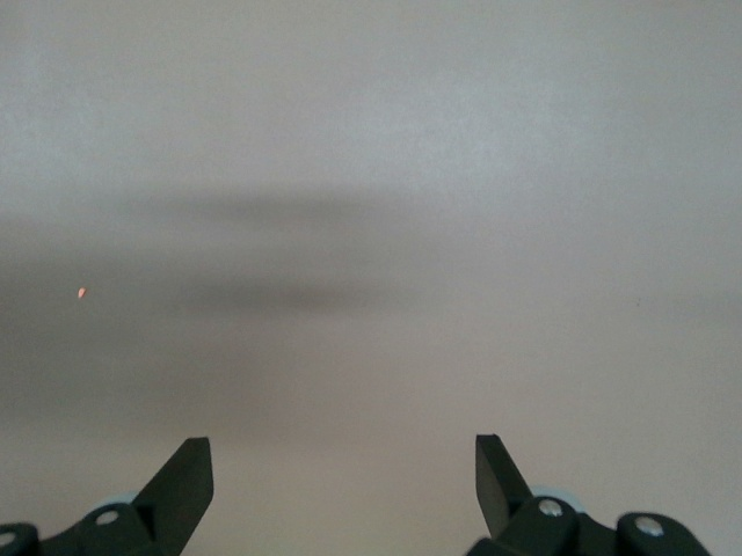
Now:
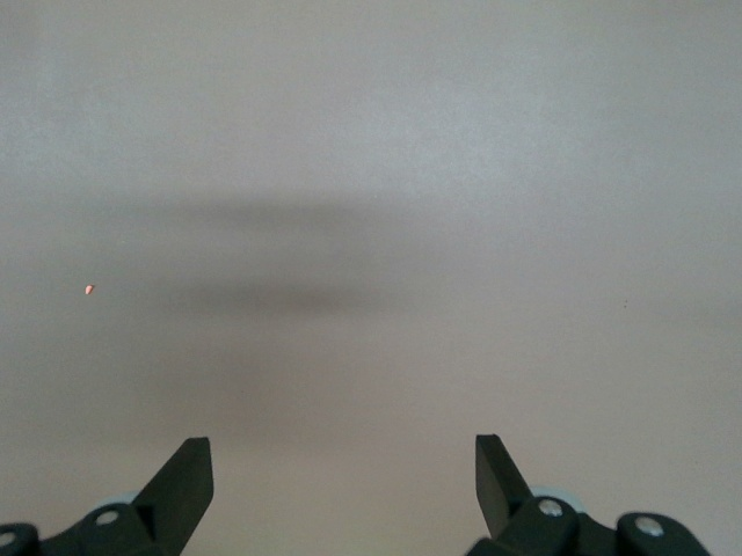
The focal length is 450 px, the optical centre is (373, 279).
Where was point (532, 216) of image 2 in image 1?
[541, 211]
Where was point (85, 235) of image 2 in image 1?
[77, 236]
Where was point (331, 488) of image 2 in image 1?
[334, 491]
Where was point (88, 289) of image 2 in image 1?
[82, 291]
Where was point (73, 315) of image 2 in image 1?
[67, 319]
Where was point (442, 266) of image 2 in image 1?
[447, 265]
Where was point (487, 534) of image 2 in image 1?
on the gripper
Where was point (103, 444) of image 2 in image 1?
[101, 449]
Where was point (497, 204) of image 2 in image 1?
[505, 199]
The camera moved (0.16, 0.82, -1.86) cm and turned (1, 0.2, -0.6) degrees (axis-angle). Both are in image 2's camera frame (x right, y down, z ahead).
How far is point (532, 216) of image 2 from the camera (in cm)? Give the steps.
Same point in image 1: (541, 211)
Lens distortion: small
Without the rotation = (541, 211) rotated by (-1, -0.2, 0.6) degrees = (539, 221)
Disparity in x = 539 − 532 = 7 px, too small to triangulate
Depth by eye ≈ 51.6 cm
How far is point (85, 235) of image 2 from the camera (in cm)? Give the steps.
Same point in image 1: (77, 236)
Lens distortion: small
Without the rotation = (77, 236) rotated by (-1, -0.2, 0.6) degrees = (76, 241)
Disparity in x = 76 − 85 = -9 px, too small to triangulate
Depth by eye ≈ 53.4 cm
